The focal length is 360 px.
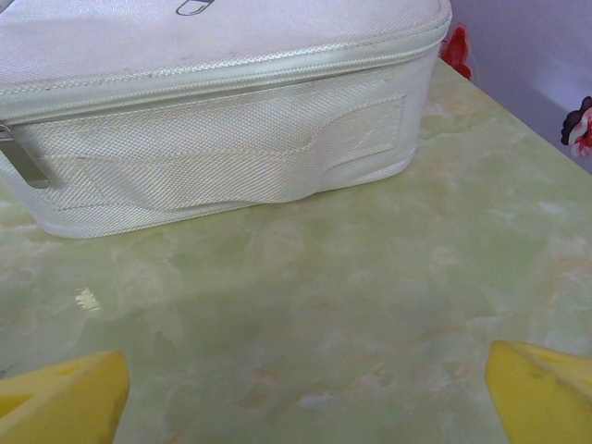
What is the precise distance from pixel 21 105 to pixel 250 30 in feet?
0.334

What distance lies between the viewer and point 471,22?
37.3 cm

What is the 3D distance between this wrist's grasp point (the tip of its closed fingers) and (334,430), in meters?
0.066

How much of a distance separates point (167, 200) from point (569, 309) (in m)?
0.208

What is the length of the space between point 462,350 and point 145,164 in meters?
0.170

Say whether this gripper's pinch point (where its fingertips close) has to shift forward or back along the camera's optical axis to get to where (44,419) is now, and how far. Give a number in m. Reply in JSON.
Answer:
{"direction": "back", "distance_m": 0.026}

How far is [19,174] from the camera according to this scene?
0.541ft

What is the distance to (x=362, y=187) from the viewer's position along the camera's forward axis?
0.754 feet

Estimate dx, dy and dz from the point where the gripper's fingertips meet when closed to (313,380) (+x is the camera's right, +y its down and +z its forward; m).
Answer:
(0.004, 0.031, 0.060)

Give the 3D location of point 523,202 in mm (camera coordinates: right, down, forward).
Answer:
(136, -12, 217)

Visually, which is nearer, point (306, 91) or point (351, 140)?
point (306, 91)

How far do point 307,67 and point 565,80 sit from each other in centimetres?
25.6

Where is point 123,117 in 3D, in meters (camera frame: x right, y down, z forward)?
(-0.075, -0.046, 0.154)

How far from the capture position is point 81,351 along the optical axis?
16.4 cm

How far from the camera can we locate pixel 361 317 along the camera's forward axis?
17.1cm

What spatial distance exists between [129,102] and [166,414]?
130mm

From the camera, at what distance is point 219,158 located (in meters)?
0.180

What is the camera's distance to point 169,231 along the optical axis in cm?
21.1

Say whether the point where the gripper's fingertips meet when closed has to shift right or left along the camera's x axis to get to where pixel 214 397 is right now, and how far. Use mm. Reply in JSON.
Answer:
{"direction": "left", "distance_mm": 37}

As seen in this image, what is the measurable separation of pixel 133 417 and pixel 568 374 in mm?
150

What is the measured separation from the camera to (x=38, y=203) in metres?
0.186

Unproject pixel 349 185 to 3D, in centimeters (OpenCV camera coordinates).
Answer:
(3.1, -2.3, 22.4)

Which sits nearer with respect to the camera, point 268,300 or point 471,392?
point 471,392

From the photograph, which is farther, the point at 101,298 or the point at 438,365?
the point at 101,298

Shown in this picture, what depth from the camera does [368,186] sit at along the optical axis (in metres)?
0.230
